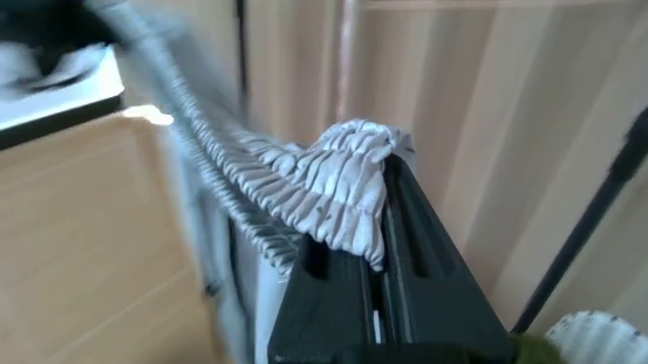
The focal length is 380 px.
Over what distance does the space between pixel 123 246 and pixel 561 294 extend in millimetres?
1207

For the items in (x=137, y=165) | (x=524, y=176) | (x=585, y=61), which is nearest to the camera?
(x=585, y=61)

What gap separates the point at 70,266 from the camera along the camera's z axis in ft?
3.85

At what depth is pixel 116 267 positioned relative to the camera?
3.787ft

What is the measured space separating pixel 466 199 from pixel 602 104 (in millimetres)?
329

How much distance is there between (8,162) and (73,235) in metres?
0.59

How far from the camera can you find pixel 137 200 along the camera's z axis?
1360 millimetres

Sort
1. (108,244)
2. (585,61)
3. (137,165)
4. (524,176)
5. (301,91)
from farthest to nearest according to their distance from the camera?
1. (137,165)
2. (108,244)
3. (301,91)
4. (524,176)
5. (585,61)

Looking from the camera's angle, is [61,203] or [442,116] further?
[61,203]

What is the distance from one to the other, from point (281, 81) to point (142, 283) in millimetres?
707

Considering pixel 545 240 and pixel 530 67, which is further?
pixel 545 240

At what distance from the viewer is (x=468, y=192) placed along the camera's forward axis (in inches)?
32.40

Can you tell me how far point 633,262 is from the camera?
26.32 inches

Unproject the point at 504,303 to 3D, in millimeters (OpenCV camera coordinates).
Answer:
(445, 301, 925)

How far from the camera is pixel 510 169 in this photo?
2.401 feet

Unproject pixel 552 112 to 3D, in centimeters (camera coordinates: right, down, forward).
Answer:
(38.7, -11.7, 62.7)

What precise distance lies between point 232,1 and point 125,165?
0.89 metres

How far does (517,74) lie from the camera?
63.2cm

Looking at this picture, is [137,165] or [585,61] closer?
[585,61]

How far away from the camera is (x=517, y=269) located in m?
0.84

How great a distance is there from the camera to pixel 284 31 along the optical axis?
0.83 metres

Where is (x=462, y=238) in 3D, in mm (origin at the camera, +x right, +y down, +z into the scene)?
(329, 134, 897)

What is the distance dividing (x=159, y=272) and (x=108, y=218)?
325 millimetres
